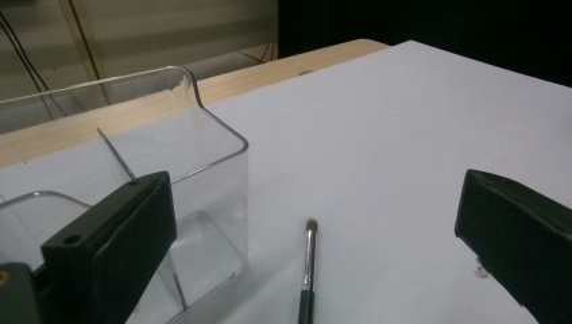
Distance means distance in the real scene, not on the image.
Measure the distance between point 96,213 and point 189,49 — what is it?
162.0 centimetres

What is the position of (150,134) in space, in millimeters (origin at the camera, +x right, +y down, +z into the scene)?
(-69, -14, 148)

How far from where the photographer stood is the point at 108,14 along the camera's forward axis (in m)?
1.169

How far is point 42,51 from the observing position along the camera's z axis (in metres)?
1.063

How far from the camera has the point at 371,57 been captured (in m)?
0.475

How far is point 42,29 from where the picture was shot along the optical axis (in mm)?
1033

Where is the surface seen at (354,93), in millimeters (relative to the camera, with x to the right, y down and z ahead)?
(84, -85, 365)

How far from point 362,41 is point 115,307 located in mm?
649

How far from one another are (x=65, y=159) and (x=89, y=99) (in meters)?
0.030

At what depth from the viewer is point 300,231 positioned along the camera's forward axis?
19.7cm

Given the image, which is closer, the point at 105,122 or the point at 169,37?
the point at 105,122

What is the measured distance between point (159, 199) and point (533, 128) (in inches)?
15.95

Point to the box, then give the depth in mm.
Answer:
(182, 182), 103 mm

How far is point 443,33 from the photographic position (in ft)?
3.683

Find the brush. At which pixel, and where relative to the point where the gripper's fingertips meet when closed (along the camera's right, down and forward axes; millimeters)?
(308, 265), offset (4, 54, 62)

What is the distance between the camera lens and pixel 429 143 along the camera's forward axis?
291 mm

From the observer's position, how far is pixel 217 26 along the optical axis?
1550 millimetres

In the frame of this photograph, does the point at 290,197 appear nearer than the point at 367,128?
Yes

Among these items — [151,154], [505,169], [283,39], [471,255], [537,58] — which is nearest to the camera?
[151,154]
